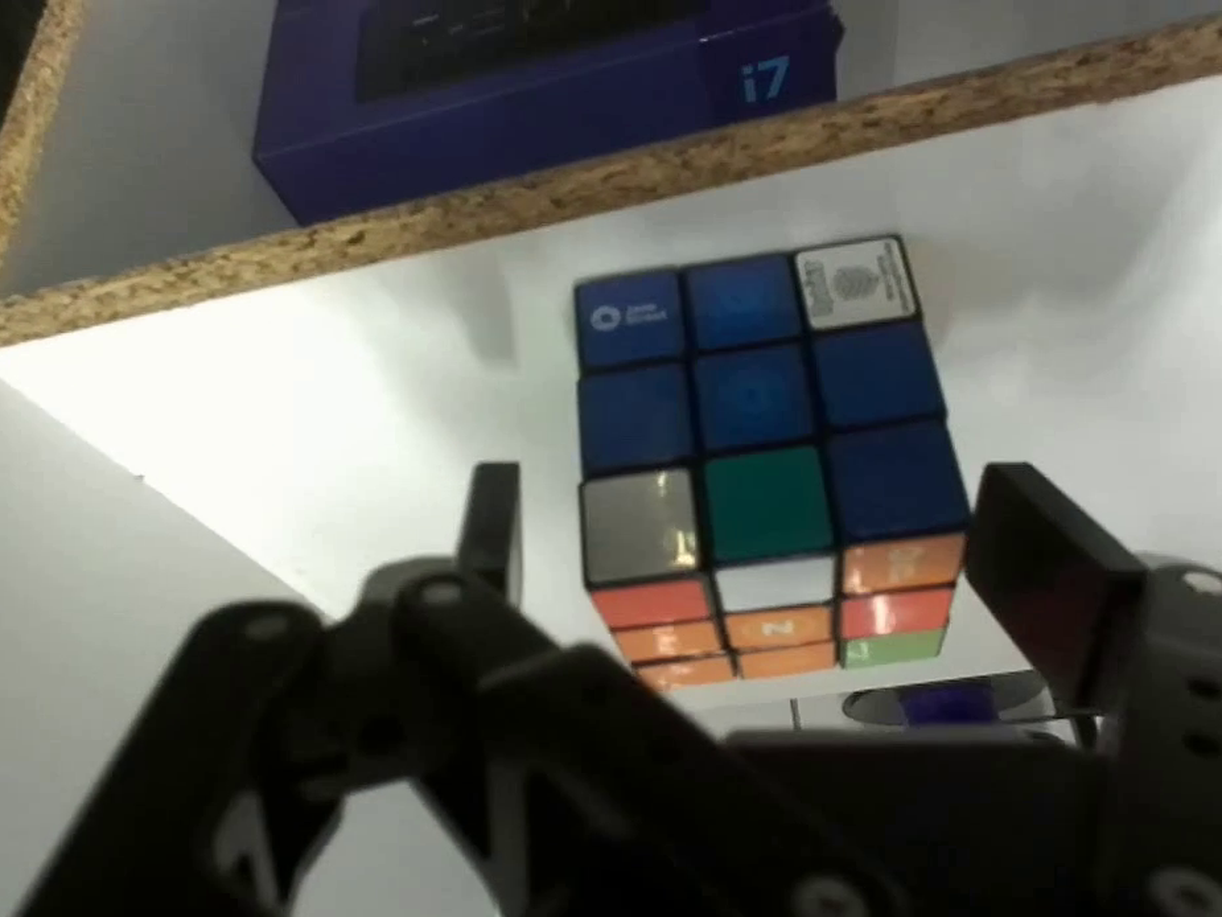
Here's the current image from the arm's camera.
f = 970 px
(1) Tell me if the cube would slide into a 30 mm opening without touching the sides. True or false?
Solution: True
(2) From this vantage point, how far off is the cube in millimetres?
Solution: About 162 mm
